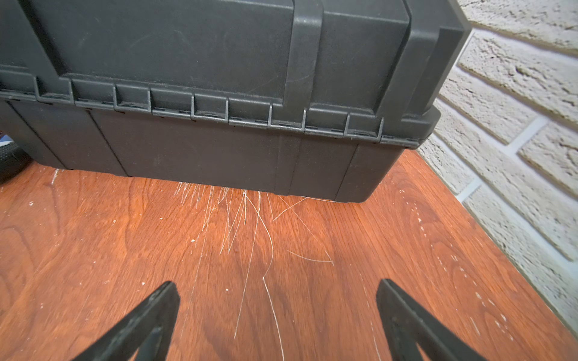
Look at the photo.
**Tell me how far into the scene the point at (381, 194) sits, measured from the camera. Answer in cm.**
26.0 cm

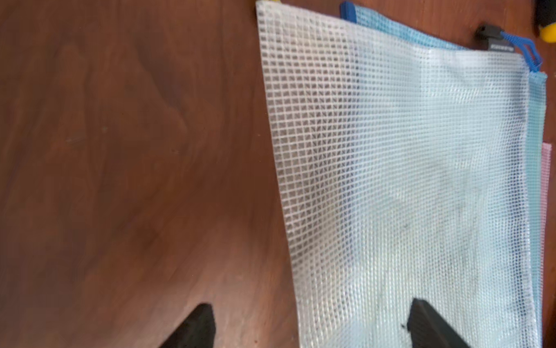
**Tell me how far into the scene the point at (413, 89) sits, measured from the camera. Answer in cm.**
15.8 cm

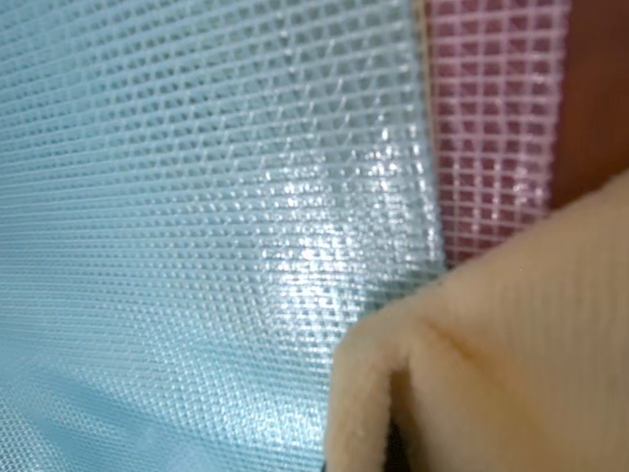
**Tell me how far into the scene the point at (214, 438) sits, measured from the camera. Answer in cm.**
13.1 cm

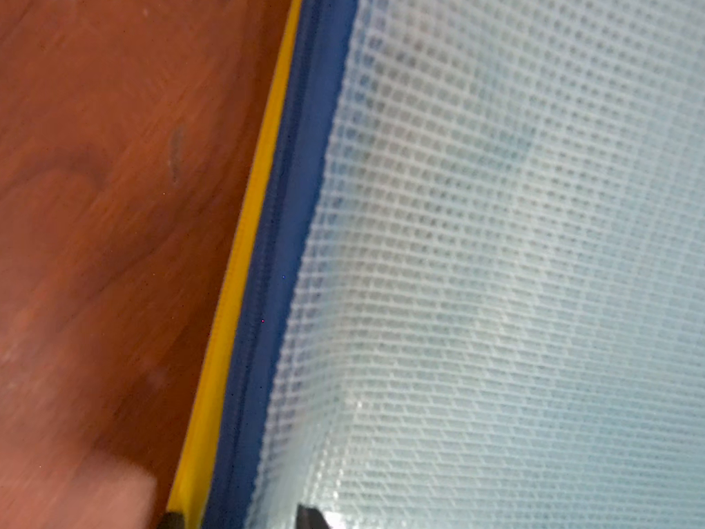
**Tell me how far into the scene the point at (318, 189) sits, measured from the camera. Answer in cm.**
9.0 cm

